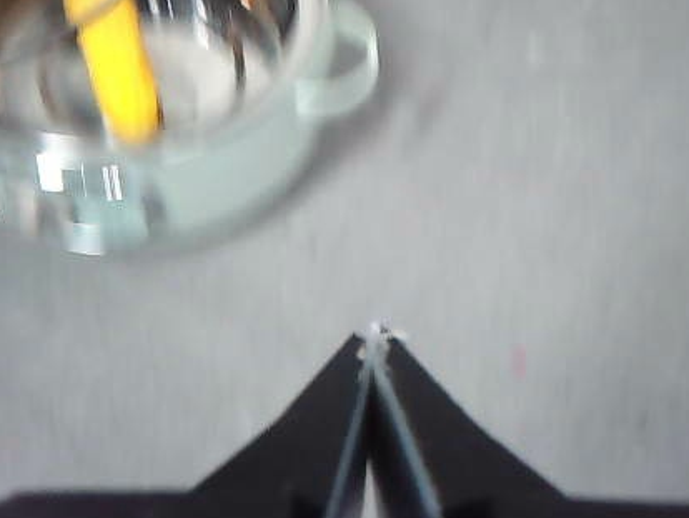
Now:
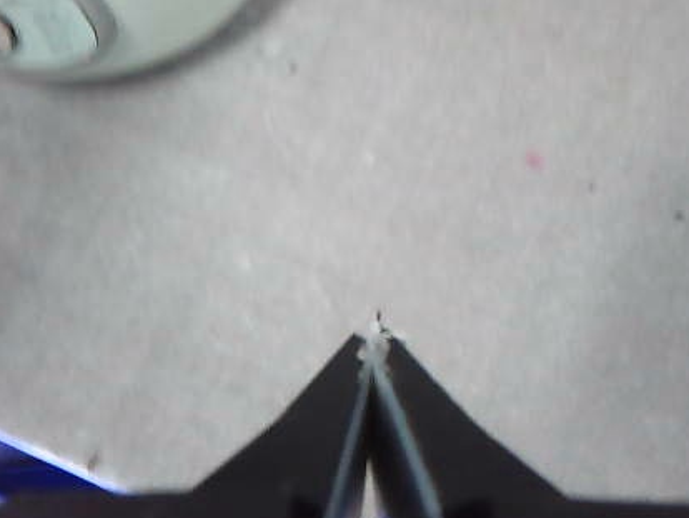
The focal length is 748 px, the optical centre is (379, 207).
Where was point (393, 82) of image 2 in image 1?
[404, 274]
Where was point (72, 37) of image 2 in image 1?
[126, 226]
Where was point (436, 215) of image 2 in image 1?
hidden
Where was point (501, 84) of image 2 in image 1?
[500, 288]
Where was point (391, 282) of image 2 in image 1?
hidden
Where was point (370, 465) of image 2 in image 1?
on the gripper
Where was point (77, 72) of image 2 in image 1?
[125, 242]
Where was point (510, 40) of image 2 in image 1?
[511, 247]
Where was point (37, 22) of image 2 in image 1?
[103, 210]
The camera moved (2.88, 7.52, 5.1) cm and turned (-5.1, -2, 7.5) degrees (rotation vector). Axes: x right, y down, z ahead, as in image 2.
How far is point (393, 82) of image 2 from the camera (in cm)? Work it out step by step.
Match in image 1: (404, 274)
Lens distortion: small
With the camera's turn undone = (404, 274) rotated by (5.1, 2, -7.5) degrees = (434, 202)
Parallax in y = 202 − 82 = 120 px
Pixels from centre = 202 − 207 = -5 px
Depth = (focal length × move down − pixels from centre × move ahead) / parallax = (748 × 7.52 − (-5) × 5.1) / 120 = (5624.96 − (-25.5)) / 120 = 5650.46 / 120 = 47.1 cm
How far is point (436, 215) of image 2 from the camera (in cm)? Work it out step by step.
Match in image 1: hidden, so can't triangulate
Estimated depth ≈ 43.9 cm
